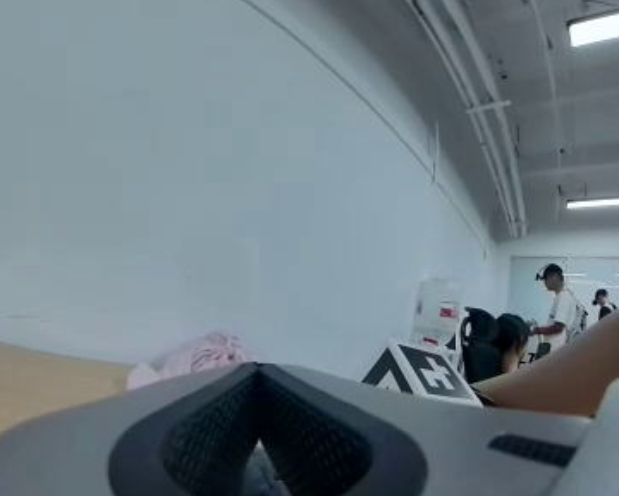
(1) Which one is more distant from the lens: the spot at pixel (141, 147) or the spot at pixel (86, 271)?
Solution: spot at pixel (141, 147)
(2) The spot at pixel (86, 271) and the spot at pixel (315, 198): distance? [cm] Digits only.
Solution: 86.5
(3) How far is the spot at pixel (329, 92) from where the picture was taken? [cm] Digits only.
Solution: 116.8
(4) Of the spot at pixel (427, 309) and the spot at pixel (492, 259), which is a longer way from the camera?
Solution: spot at pixel (492, 259)
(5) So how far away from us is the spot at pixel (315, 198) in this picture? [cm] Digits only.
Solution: 108.7
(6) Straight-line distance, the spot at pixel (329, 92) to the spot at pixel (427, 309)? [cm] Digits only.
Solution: 152.8
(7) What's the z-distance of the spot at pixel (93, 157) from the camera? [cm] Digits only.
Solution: 50.1
